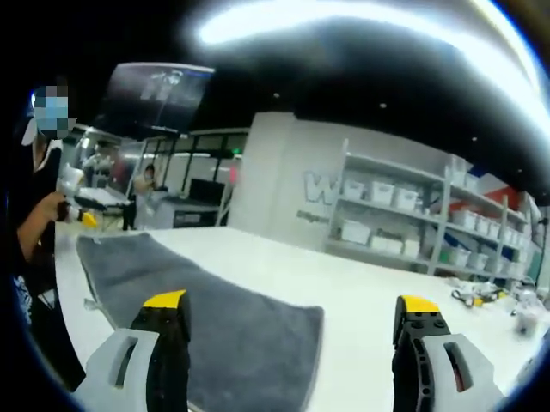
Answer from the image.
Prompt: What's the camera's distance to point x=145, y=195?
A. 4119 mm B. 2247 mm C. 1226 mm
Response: B

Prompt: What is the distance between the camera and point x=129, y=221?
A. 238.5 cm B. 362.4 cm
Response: A

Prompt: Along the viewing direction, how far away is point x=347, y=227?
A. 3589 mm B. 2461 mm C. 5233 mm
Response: B

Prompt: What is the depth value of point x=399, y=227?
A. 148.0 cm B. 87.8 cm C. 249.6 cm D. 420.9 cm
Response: C

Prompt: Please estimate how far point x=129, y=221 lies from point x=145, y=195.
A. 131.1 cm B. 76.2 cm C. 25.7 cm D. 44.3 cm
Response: B

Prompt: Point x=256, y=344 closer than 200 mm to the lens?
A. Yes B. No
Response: B

